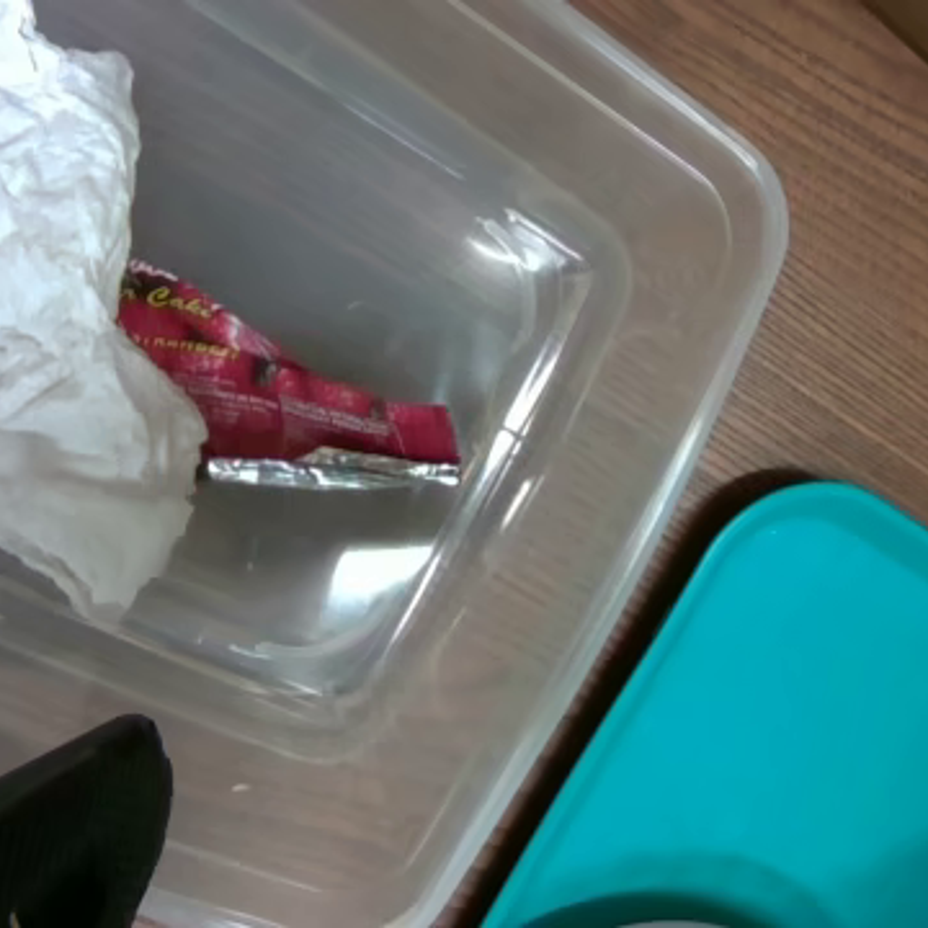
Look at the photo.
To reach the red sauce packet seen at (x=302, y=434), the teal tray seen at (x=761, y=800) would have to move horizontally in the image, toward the left.
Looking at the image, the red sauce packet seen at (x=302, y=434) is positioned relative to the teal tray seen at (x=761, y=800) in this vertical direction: up.
